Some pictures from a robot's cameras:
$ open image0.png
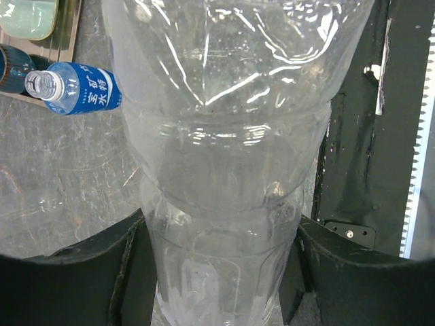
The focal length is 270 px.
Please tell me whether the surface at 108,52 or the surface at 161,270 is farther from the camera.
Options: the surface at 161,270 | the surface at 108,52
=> the surface at 108,52
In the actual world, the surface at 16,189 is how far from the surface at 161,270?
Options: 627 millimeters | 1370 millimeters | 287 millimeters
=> 627 millimeters
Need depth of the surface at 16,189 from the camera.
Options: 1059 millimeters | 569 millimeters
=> 569 millimeters
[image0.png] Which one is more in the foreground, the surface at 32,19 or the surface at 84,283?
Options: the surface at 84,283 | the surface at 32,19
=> the surface at 84,283
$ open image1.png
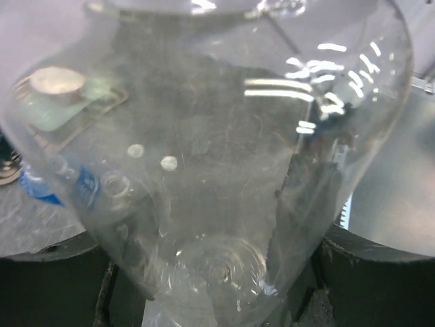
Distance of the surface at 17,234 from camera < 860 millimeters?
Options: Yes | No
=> Yes
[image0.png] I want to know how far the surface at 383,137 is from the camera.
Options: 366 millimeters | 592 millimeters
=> 366 millimeters
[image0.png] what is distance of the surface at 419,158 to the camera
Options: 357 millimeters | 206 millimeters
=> 357 millimeters
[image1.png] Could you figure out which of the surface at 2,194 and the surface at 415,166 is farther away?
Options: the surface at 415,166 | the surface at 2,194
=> the surface at 415,166
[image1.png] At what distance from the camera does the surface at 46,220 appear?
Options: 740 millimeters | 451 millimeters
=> 451 millimeters
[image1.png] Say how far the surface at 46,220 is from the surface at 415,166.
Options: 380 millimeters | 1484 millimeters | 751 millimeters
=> 751 millimeters
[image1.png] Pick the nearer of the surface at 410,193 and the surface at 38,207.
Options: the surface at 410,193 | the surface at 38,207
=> the surface at 38,207
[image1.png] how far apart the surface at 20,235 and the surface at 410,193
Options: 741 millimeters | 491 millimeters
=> 741 millimeters
